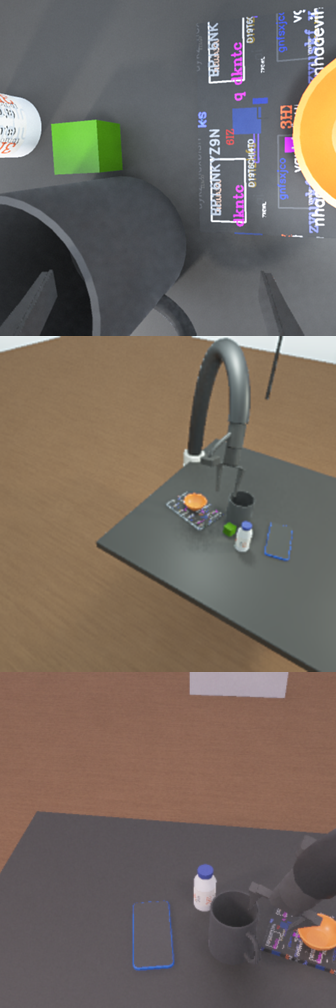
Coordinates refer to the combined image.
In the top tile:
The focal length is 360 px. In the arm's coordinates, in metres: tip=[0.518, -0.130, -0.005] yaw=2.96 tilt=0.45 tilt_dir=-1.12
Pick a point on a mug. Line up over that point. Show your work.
Mug: pixel (104, 242)
Going straight down, the gripper lands at: (208, 231)
Gap right in the image ≈ -0.025 m
Gap up in the image ≈ 0.012 m (as if seen from straight overhead; perspective puts the point's pixel below the landing spot)
Image right, in the arm's axes = (cos(yaw), sin(yaw)) = (cos(2.96), sin(2.96)) = (-0.984, 0.181)
Image up, in the arm's axes = (-sin(yaw), cos(yaw)) = (-0.181, -0.984)
Move = gap right × image right + gap up × image up = -0.025 × (-0.984, 0.181) + 0.012 × (-0.181, -0.984) = (0.022, -0.016) m
Goal = tip + move = (0.518, -0.130) + (0.022, -0.016) = (0.540, -0.146) m
Distance to move = √(0.022² + (-0.016)²) = 0.027 m
Lined up before the move (within 0.02 m)? 0.027 ≥ 0.02, so no
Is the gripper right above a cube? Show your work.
Cube: pixel (86, 147)
Going straight down, the gripper lands at: (208, 231)
Gap right in the image ≈ -0.069 m
Gap up in the image ≈ 0.049 m
Image right, in the arm's axes = (cos(yaw), sin(yaw)) = (cos(2.96), sin(2.96)) = (-0.984, 0.181)
Image up, in the arm's axes = (-sin(yaw), cos(yaw)) = (-0.181, -0.984)
Move = gap right × image right + gap up × image up = -0.069 × (-0.984, 0.181) + 0.049 × (-0.181, -0.984) = (0.059, -0.061) m
Goal = tip + move = (0.518, -0.130) + (0.059, -0.061) = (0.577, -0.191) m
Distance to move = √(0.059² + (-0.061)²) = 0.085 m
Lined up (within 0.02 m)? 0.085 ≥ 0.02, so no
